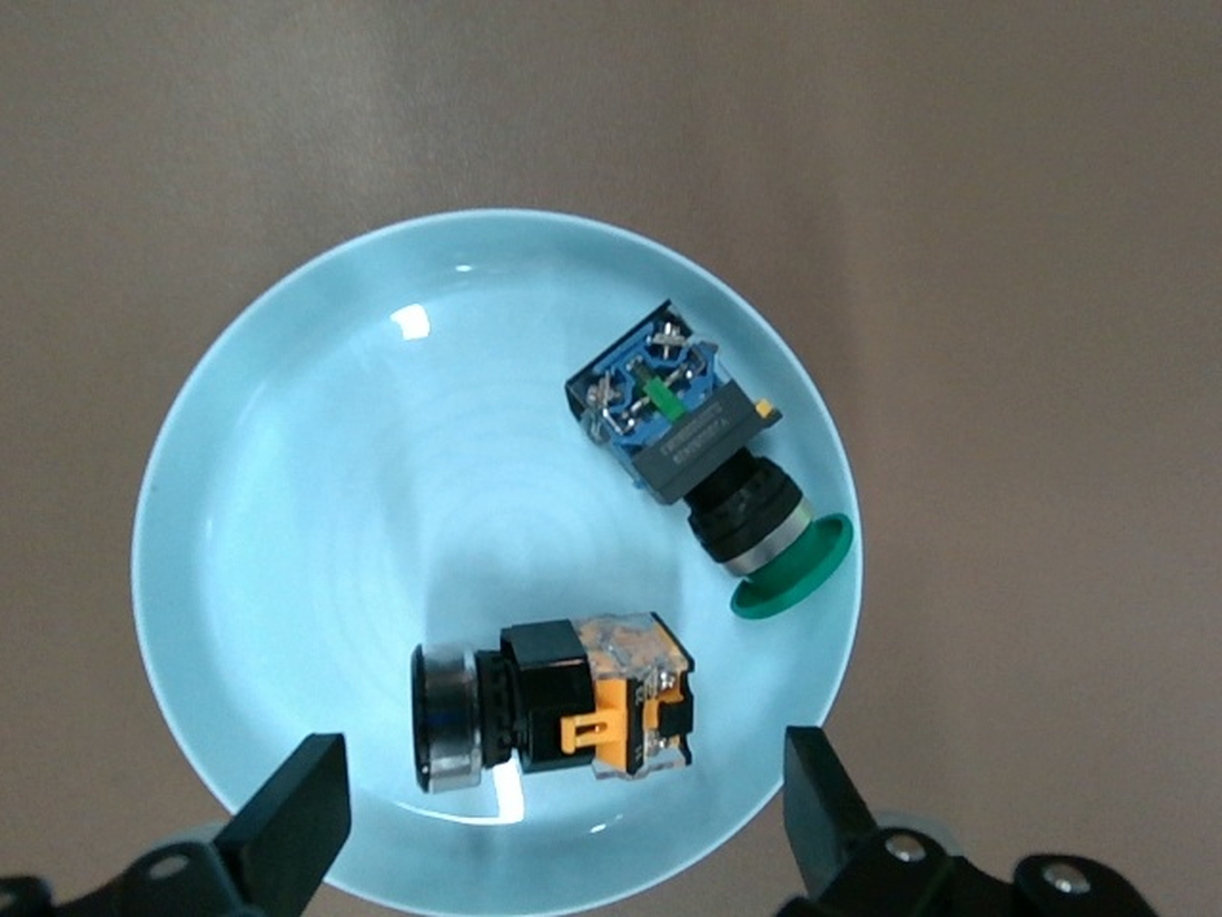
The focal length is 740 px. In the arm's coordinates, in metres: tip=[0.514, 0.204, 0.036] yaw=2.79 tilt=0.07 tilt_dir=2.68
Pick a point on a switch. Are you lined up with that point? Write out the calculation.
Switch: at (571, 698)
Spot straight below the gripper: (570, 734)
Offset right in the image ≈ 0.000 m
Offset up in the image ≈ 0.009 m
Image right, in the arm's axes = (cos(yaw), sin(yaw)) = (cos(2.79), sin(2.79)) = (-0.939, 0.344)
Image up, in the arm's axes = (-sin(yaw), cos(yaw)) = (-0.344, -0.939)
Move = offset right · image right + offset up · image up = 0.000 · (-0.939, 0.344) + 0.009 · (-0.344, -0.939) = (-0.003, -0.008) m
New position = tip + move = (0.514, 0.204) + (-0.003, -0.008) = (0.511, 0.196) m
Distance to move = √((-0.003)² + (-0.008)²) = 0.009 m
Lined up (within 0.02 m)? 0.009 < 0.02, so yes
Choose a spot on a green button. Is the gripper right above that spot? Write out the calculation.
Green button: at (676, 428)
Spot straight below the gripper: (570, 734)
Offset right in the image ≈ 0.027 m
Offset up in the image ≈ 0.069 m
Image right, in the arm's axes = (cos(yaw), sin(yaw)) = (cos(2.79), sin(2.79)) = (-0.939, 0.344)
Image up, in the arm's axes = (-sin(yaw), cos(yaw)) = (-0.344, -0.939)
Move = offset right · image right + offset up · image up = 0.027 · (-0.939, 0.344) + 0.069 · (-0.344, -0.939) = (-0.049, -0.056) m
New position = tip + move = (0.514, 0.204) + (-0.049, -0.056) = (0.465, 0.148) m
Distance to move = √((-0.049)² + (-0.056)²) = 0.074 m
Lined up (within 0.02 m)? 0.074 ≥ 0.02, so no
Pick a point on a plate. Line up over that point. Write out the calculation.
Plate: at (230, 440)
Spot straight below the gripper: (570, 734)
Offset right in the image ≈ -0.086 m
Offset up in the image ≈ 0.068 m
Image right, in the arm's axes = (cos(yaw), sin(yaw)) = (cos(2.79), sin(2.79)) = (-0.939, 0.344)
Image up, in the arm's axes = (-sin(yaw), cos(yaw)) = (-0.344, -0.939)
Move = offset right · image right + offset up · image up = -0.086 · (-0.939, 0.344) + 0.068 · (-0.344, -0.939) = (0.057, -0.093) m
New position = tip + move = (0.514, 0.204) + (0.057, -0.093) = (0.571, 0.111) m
Distance to move = √(0.057² + (-0.093)²) = 0.109 m
Lined up before the move (within 0.02 m)? 0.109 ≥ 0.02, so no
